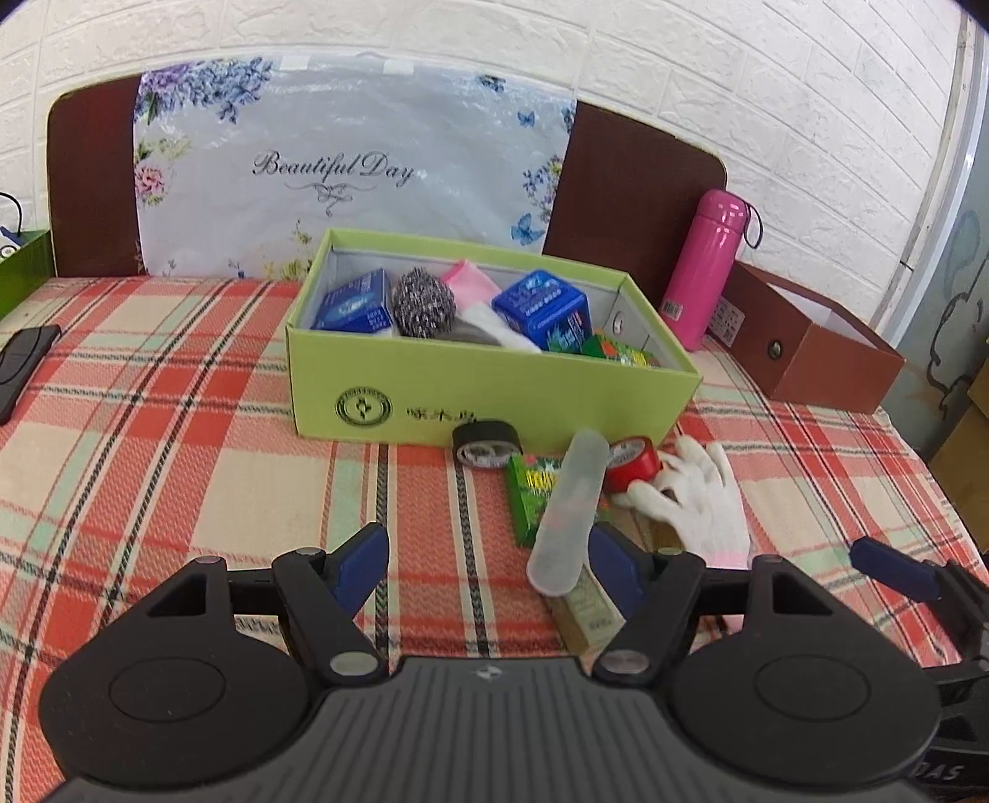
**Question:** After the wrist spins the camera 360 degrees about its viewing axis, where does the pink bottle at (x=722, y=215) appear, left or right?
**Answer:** right

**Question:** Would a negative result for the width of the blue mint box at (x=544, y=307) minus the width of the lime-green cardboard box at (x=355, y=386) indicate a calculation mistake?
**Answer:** no

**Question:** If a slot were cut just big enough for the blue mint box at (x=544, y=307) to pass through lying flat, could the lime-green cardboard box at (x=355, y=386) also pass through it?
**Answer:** no

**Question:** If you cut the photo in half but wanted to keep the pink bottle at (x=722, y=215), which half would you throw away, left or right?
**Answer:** left

